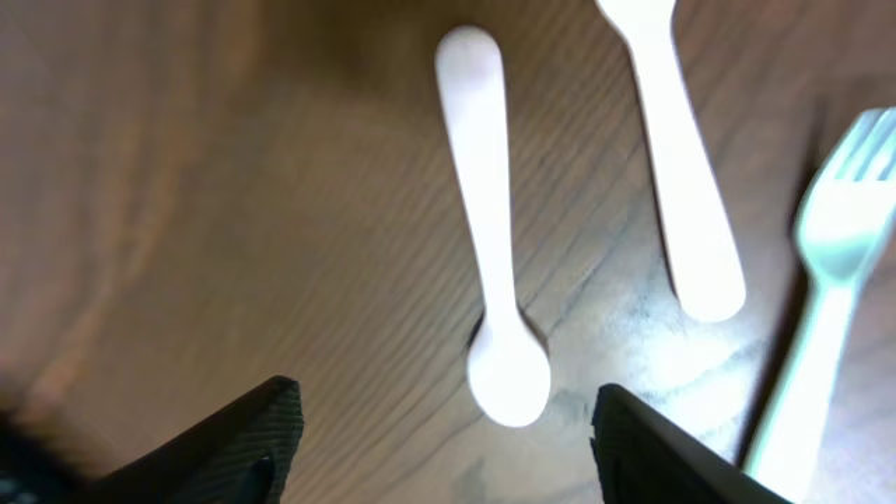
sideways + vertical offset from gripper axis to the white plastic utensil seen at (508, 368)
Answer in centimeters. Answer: Right 2.7 cm, down 5.6 cm
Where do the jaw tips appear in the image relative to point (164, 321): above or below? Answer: Below
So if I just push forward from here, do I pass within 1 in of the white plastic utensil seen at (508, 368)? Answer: No
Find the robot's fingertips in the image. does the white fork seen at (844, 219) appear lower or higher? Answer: Higher
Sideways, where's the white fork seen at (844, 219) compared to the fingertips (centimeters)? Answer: Right 13.6 cm
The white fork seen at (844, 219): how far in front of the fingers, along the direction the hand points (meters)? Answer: Approx. 0.072 m
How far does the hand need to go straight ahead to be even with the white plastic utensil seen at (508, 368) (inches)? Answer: Approx. 3.3 in
